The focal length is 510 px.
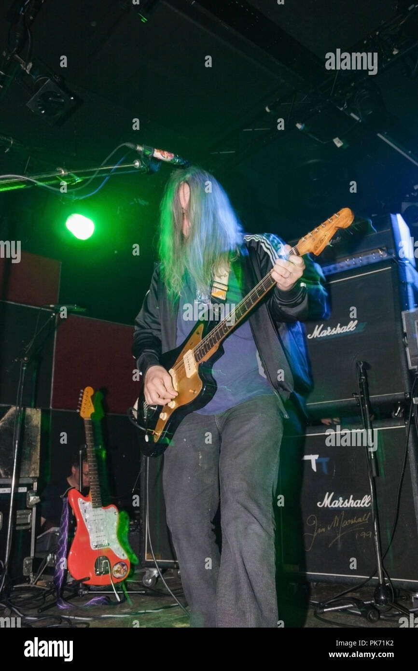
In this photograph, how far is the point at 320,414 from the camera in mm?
3303

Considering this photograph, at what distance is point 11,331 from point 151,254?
2.60m

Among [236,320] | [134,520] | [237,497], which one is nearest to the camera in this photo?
[237,497]

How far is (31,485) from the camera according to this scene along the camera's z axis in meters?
4.63

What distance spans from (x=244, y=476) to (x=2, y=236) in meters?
5.57

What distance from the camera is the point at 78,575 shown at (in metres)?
3.89

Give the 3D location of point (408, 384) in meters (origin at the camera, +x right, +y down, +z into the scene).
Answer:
(1.12, 0.28, 2.85)

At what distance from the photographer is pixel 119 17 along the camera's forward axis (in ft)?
14.7

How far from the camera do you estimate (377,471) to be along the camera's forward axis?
2.89 metres

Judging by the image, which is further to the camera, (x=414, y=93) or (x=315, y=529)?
(x=414, y=93)

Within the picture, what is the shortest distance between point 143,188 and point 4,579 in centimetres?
509

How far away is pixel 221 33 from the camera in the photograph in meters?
4.69

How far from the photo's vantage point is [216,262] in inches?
95.8

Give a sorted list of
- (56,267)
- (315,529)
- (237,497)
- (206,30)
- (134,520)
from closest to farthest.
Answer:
(237,497), (315,529), (206,30), (134,520), (56,267)

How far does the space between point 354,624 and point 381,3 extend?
16.2 ft

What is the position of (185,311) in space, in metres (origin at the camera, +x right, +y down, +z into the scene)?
(-0.12, -0.12, 2.53)

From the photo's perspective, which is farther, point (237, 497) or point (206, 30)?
point (206, 30)

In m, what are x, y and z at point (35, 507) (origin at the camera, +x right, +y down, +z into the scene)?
(-1.57, 1.55, 4.57)

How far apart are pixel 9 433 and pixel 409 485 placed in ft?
12.5

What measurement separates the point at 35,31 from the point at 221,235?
350 cm

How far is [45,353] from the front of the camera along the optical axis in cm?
649

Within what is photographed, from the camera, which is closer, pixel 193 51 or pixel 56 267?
pixel 193 51

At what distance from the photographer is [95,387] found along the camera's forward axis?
7.08m
